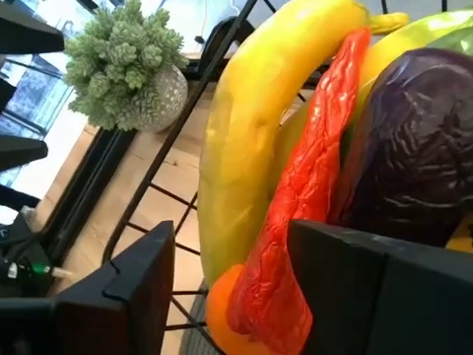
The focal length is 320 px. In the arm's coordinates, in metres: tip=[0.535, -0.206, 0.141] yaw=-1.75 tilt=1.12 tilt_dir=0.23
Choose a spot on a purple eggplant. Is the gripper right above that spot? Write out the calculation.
Purple eggplant: pixel (424, 148)
Where the gripper would land: (259, 246)
Offset right in the picture ≈ 0.059 m
Offset up in the picture ≈ 0.009 m
Picture right, in the arm's axes = (cos(yaw), sin(yaw)) = (cos(-1.75), sin(-1.75)) = (-0.178, -0.984)
Picture up, in the arm's axes = (-sin(yaw), cos(yaw)) = (0.984, -0.178)
Move = offset right × picture right + offset up × picture up = 0.059 × (-0.178, -0.984) + 0.009 × (0.984, -0.178) = (-0.002, -0.060) m
Target = tip + move = (0.535, -0.206) + (-0.002, -0.060) = (0.533, -0.266) m
Distance to move = √((-0.002)² + (-0.060)²) = 0.060 m
Lined up (within 0.02 m)? 0.060 ≥ 0.02, so no
